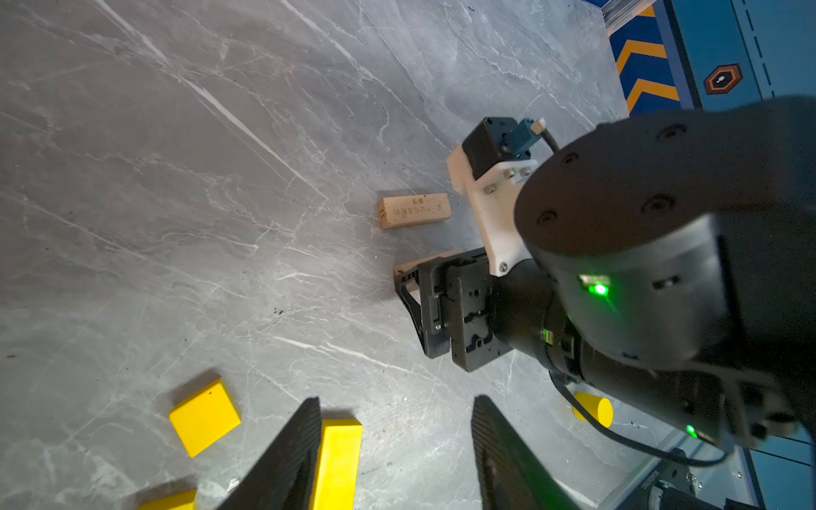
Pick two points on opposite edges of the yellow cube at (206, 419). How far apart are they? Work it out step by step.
Physical size ≈ 3.1 cm
Edges: (192, 396), (219, 439)
Apparent size = √((219 - 192)² + (439 - 396)²) = 51 px
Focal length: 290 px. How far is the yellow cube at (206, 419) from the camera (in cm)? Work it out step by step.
Depth = focal length · physical size / apparent size = 290 · 3.1 / 51 = 17.6 cm
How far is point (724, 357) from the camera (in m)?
0.085
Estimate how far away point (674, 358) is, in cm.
8.7
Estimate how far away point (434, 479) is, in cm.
25.9
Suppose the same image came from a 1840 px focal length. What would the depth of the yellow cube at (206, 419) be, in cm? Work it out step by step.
Depth = focal length · physical size / apparent size = 1840 · 3.1 / 51 = 111.8 cm
